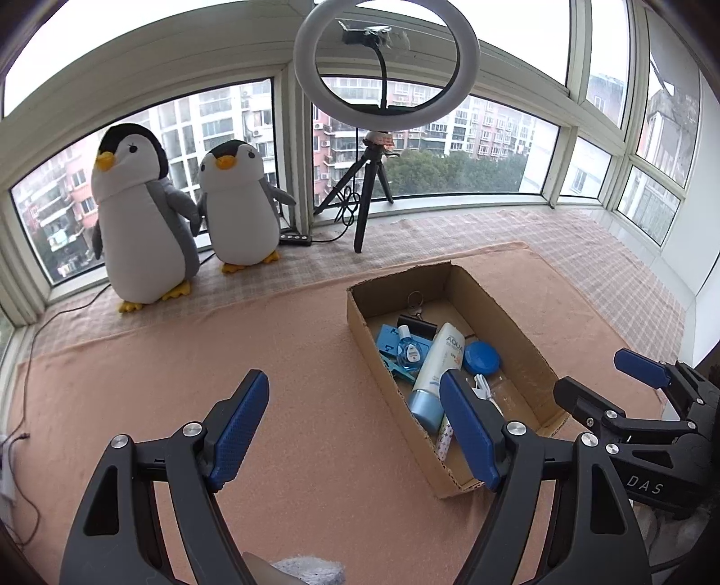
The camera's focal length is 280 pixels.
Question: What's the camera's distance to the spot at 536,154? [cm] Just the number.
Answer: 67

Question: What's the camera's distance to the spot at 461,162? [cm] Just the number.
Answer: 62

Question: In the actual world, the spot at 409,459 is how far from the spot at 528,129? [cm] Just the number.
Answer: 89

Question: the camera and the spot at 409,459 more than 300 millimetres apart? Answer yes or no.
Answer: no

